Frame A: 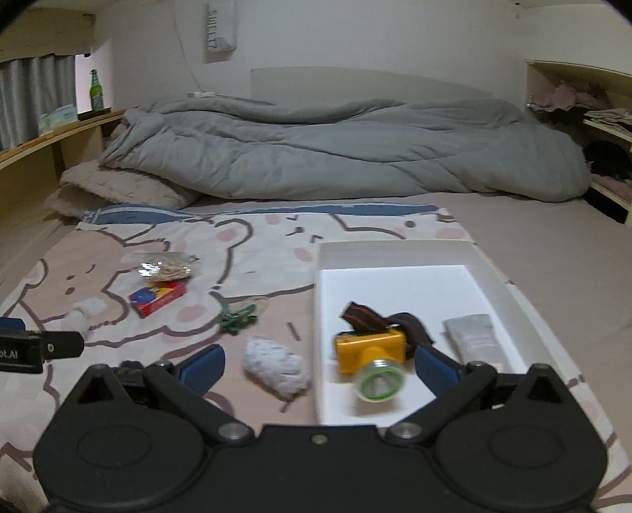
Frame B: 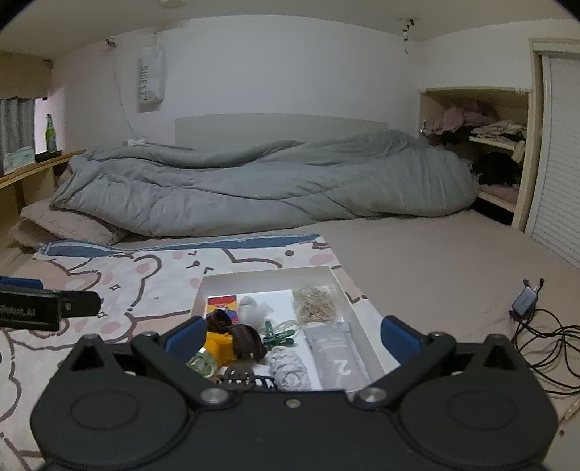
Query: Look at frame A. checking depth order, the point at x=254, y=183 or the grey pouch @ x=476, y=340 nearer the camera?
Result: Should be the grey pouch @ x=476, y=340.
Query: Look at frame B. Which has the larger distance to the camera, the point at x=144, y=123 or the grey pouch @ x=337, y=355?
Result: I think the point at x=144, y=123.
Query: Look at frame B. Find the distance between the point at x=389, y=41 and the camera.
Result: The depth is 114.0 centimetres.
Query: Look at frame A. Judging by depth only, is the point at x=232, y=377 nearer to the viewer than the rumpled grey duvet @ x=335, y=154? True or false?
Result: true
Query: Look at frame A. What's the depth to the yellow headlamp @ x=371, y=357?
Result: 27.8 centimetres from the camera.
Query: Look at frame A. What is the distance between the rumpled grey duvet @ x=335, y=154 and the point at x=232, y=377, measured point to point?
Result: Estimated: 67.9 centimetres.
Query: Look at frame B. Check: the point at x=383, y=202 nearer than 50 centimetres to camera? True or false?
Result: false
